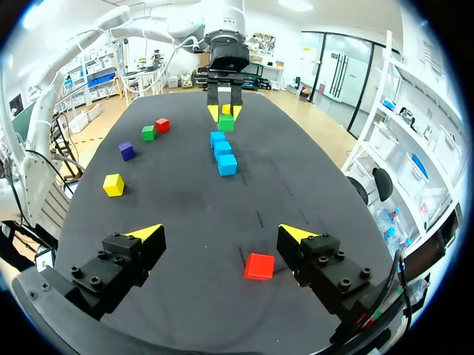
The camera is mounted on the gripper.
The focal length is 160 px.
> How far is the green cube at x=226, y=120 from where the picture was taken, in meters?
roughly 0.304 m
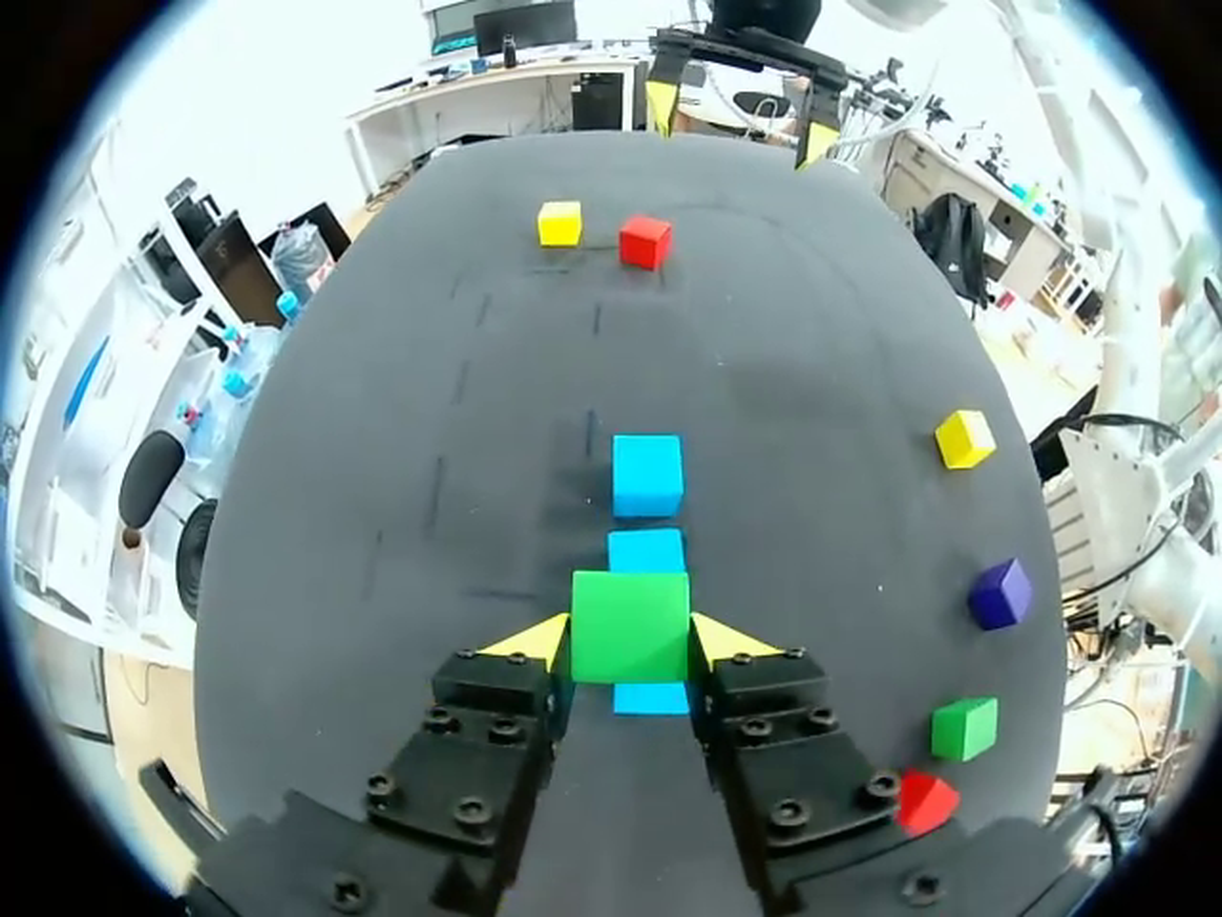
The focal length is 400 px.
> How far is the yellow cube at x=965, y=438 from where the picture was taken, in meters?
roughly 0.194 m
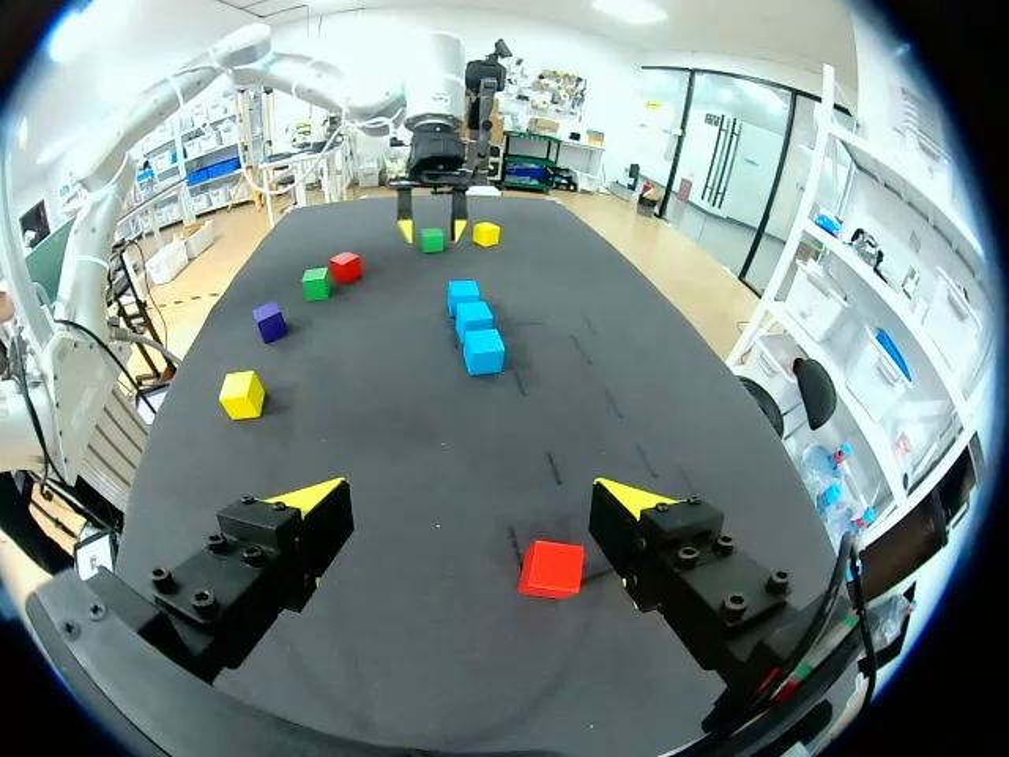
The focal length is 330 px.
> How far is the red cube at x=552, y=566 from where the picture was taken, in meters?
roughly 0.160 m
